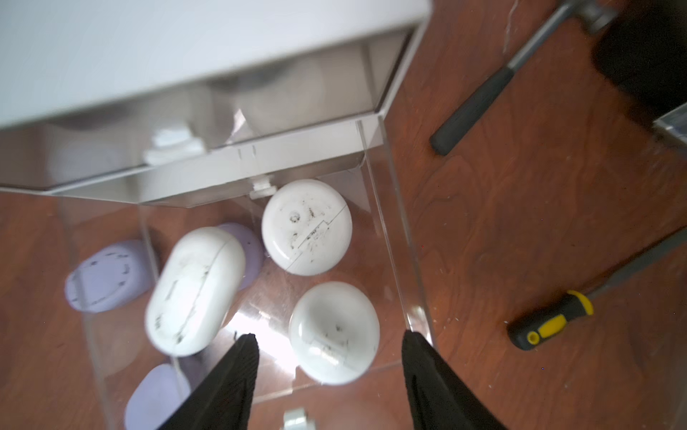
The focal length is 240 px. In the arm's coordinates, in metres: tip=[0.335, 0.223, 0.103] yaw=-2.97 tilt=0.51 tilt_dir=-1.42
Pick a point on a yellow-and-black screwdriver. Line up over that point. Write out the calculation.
Yellow-and-black screwdriver: at (550, 320)
Spot straight below the gripper: (333, 321)
Error right in the image ≈ 0.159 m
Error up in the image ≈ -0.018 m
Image right, in the arm's axes = (cos(yaw), sin(yaw)) = (cos(-2.97), sin(-2.97)) = (-0.985, -0.171)
Image up, in the arm's axes = (-sin(yaw), cos(yaw)) = (0.171, -0.985)
Move = error right * image right + error up * image up = 0.159 * (-0.985, -0.171) + (-0.018) * (0.171, -0.985) = (-0.160, -0.009) m
Goal = tip + move = (0.335, 0.223) + (-0.160, -0.009) = (0.175, 0.214) m
Distance to move = sqrt((-0.160)^2 + (-0.009)^2) = 0.160 m
Lined up before the move (within 0.02 m)? 0.160 >= 0.02, so no
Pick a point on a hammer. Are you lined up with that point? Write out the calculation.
Hammer: at (479, 100)
Spot straight below the gripper: (333, 321)
Error right in the image ≈ 0.112 m
Error up in the image ≈ 0.136 m
Image right, in the arm's axes = (cos(yaw), sin(yaw)) = (cos(-2.97), sin(-2.97)) = (-0.985, -0.171)
Image up, in the arm's axes = (-sin(yaw), cos(yaw)) = (0.171, -0.985)
Move = error right * image right + error up * image up = 0.112 * (-0.985, -0.171) + 0.136 * (0.171, -0.985) = (-0.087, -0.153) m
Goal = tip + move = (0.335, 0.223) + (-0.087, -0.153) = (0.248, 0.070) m
Distance to move = sqrt((-0.087)^2 + (-0.153)^2) = 0.176 m
Lined up (within 0.02 m)? 0.176 >= 0.02, so no
